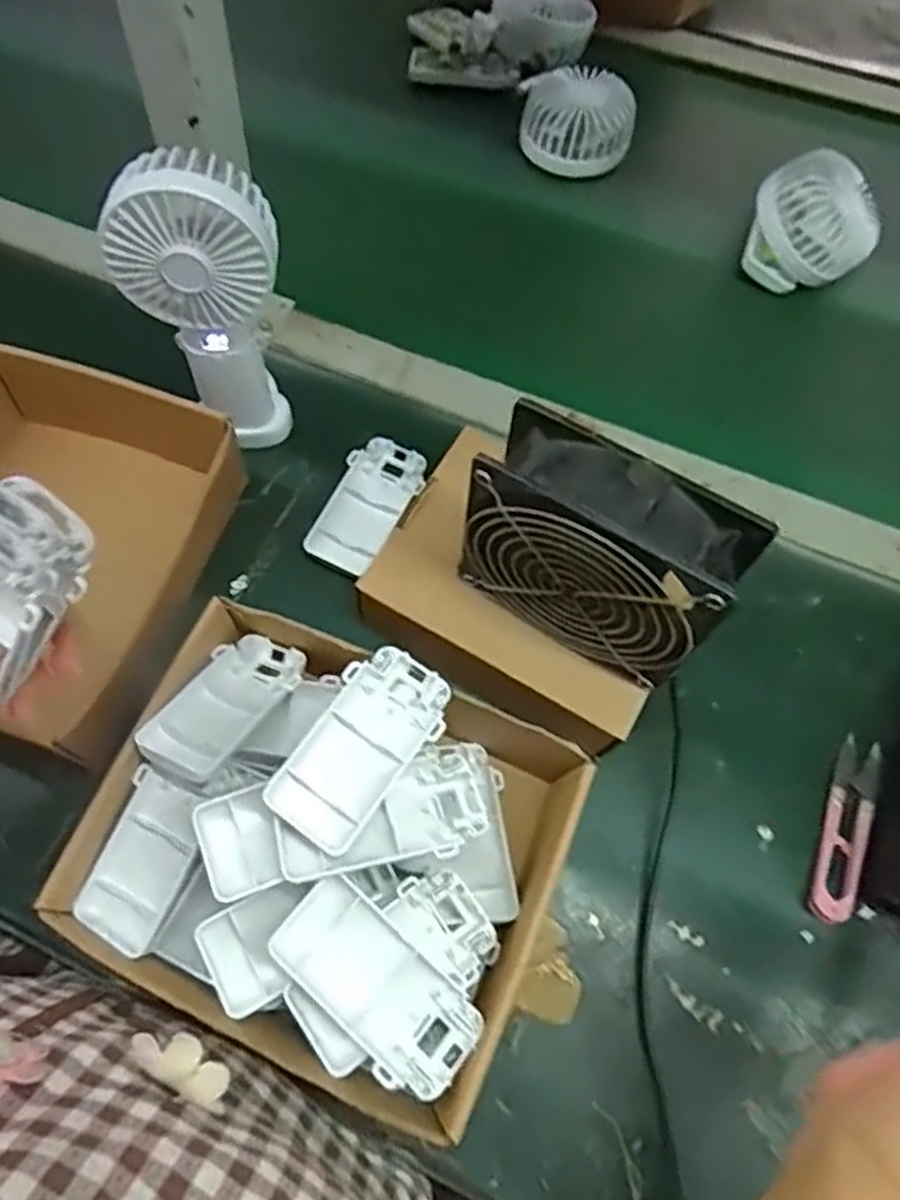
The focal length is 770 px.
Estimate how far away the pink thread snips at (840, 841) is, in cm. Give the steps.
Edge pixels: (855, 739), (820, 921)
True size ≈ 10.1 cm
Size in pixels = sqrt((855 - 820)^2 + (921 - 739)^2) = 185 px
Depth = focal length * true size / size in pixels = 770 * 10.1 / 185 = 42.0 cm
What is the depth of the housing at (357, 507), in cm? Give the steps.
Edge pixels: (400, 445), (333, 569)
True size ≈ 9.2 cm
Size in pixels = sqrt((400 - 333)^2 + (569 - 445)^2) = 141 px
Depth = focal length * true size / size in pixels = 770 * 9.2 / 141 = 50.2 cm
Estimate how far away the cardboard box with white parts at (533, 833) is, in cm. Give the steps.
Edge pixels: (107, 767), (524, 974)
True size ≈ 23.1 cm
Size in pixels = sqrt((524 - 107)^2 + (974 - 767)^2) = 466 px
Depth = focal length * true size / size in pixels = 770 * 23.1 / 466 = 38.2 cm
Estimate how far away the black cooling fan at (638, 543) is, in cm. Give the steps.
Edge pixels: (470, 467), (732, 607)
True size ≈ 14.0 cm
Size in pixels = sqrt((732 - 470)^2 + (607 - 467)^2) = 297 px
Depth = focal length * true size / size in pixels = 770 * 14.0 / 297 = 36.3 cm
